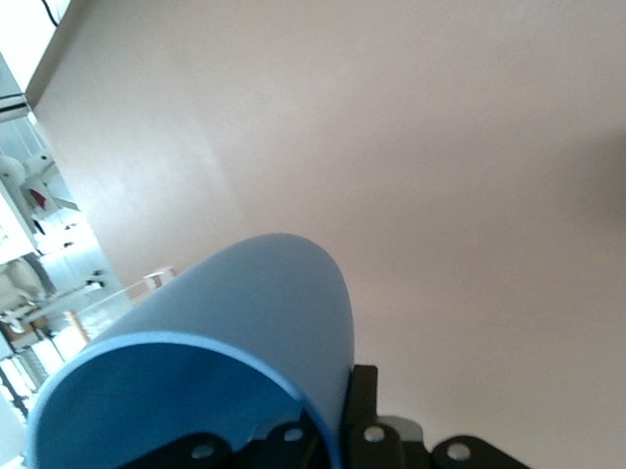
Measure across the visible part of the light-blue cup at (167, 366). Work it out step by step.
True span ≈ 6.5 cm
Opposite edges: (70, 361), (348, 376)
Span in pixels = √((348 − 70)² + (376 − 361)²) = 278 px
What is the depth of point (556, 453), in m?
0.47
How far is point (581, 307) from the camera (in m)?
0.38
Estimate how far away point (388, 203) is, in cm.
48.3
